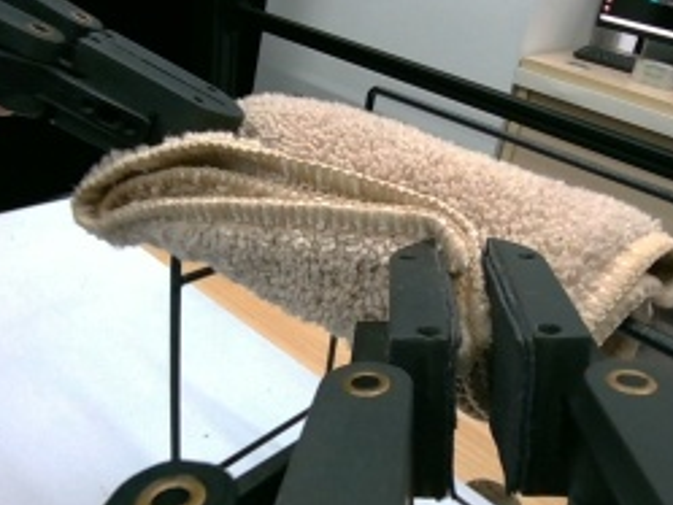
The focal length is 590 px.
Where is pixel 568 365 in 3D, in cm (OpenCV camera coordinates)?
(3.0, 1.4, 7.1)

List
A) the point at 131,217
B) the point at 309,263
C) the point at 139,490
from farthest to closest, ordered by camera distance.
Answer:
the point at 131,217 > the point at 309,263 > the point at 139,490

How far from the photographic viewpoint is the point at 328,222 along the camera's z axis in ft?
0.377

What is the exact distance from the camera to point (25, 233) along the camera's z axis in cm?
62.6

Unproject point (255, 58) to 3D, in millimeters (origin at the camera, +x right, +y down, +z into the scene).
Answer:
(-214, -529, 1629)

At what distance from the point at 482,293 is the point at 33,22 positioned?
0.117 meters

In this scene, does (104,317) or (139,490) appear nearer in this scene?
(139,490)

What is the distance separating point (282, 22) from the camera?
138.9cm

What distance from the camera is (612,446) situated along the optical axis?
0.188 ft

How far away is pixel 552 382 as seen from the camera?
7.2 cm

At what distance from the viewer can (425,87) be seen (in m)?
1.150

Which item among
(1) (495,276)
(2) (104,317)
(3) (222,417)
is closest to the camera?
(1) (495,276)

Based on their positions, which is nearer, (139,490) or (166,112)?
(139,490)

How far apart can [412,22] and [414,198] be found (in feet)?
4.805

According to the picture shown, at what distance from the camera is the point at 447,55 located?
141.8cm

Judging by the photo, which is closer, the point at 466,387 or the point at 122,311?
the point at 466,387

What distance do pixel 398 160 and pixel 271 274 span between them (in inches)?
1.67

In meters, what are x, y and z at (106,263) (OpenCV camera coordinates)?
(-0.218, 0.010, 0.596)

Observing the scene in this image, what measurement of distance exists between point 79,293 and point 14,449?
177 mm

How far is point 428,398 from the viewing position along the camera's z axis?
0.244 ft

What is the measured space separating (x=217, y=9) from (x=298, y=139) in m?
1.484

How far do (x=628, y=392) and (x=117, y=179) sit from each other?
0.404ft

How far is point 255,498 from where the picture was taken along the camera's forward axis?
6.3 centimetres
